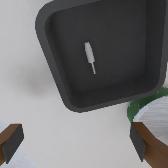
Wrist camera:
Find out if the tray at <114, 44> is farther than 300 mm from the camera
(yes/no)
No
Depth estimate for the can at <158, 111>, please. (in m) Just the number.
0.184
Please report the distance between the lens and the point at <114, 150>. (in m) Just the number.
0.282
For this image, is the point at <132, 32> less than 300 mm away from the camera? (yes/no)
Yes
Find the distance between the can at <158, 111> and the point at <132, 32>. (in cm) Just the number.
11.7
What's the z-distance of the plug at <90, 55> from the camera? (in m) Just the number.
0.157
